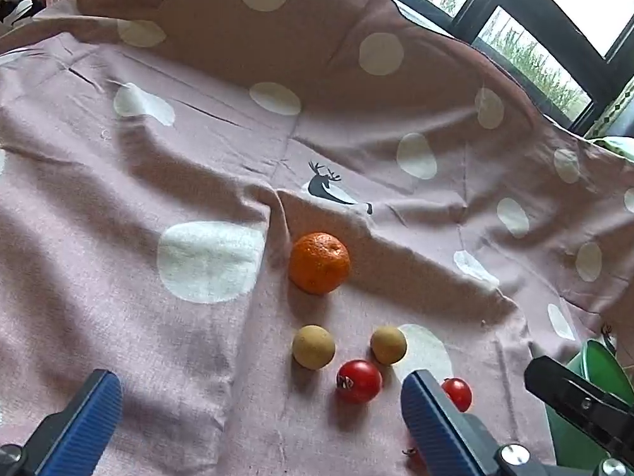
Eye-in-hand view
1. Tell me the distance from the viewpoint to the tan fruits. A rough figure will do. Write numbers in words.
twenty-three centimetres
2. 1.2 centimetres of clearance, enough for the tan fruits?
no
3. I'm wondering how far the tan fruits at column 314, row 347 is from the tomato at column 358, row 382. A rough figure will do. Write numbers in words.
three centimetres
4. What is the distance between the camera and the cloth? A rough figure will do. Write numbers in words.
nineteen centimetres
